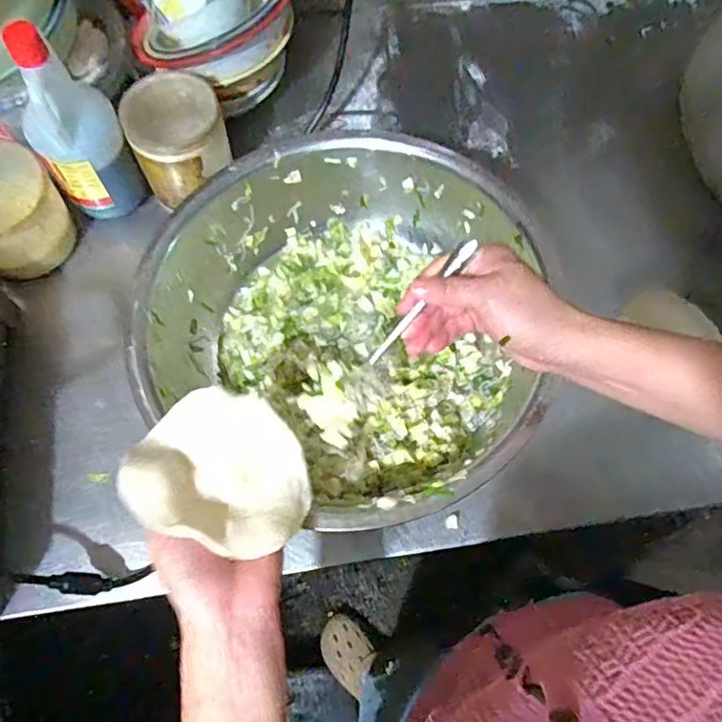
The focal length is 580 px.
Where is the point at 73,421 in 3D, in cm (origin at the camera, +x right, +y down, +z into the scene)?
(-30.0, 6.3, 61.0)

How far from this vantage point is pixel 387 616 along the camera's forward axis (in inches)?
51.55

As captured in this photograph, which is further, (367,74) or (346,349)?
(367,74)

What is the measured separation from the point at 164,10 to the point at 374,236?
320mm

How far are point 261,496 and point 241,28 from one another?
1.696 feet

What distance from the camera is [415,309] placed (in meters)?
0.404

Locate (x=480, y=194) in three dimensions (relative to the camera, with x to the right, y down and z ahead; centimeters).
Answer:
(11.5, -16.0, 56.2)

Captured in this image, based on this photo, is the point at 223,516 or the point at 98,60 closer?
the point at 223,516

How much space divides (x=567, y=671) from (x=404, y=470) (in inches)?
10.23

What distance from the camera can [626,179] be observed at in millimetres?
704

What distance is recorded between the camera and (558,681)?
265mm

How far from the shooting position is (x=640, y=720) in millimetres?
233

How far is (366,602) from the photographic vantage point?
1.326 meters

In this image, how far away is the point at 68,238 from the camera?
2.137ft

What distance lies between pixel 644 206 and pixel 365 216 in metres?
0.340

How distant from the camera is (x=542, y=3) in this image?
2.696 feet

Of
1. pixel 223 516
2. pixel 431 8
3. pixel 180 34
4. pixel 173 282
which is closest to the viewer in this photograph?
pixel 223 516

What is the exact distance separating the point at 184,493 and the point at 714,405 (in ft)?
1.117

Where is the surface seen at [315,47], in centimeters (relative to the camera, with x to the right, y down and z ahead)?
(-5.9, -41.0, 76.5)

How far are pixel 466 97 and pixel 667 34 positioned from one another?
1.056 feet

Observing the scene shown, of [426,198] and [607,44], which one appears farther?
[607,44]

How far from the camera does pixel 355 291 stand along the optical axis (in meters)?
0.631

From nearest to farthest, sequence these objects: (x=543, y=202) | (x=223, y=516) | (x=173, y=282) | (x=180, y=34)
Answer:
(x=223, y=516), (x=173, y=282), (x=180, y=34), (x=543, y=202)
